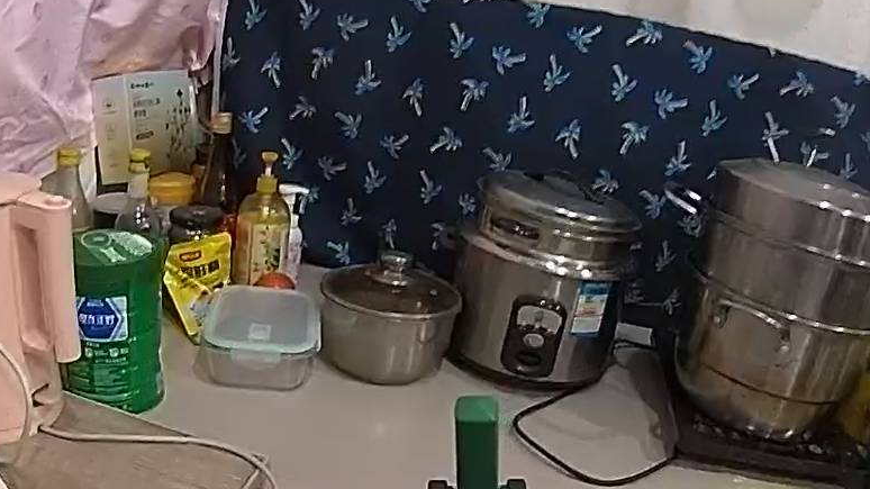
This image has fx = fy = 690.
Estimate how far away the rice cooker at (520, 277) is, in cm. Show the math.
Physical size ≈ 22.5 cm
Edges: (457, 262), (620, 302)
Size in pixels = √((620 - 457)² + (302 - 262)²) = 168 px
Depth = focal length × physical size / size in pixels = 690 × 22.5 / 168 = 92.4 cm
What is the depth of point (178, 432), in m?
0.658
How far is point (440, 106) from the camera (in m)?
1.097
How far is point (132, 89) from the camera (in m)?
0.914
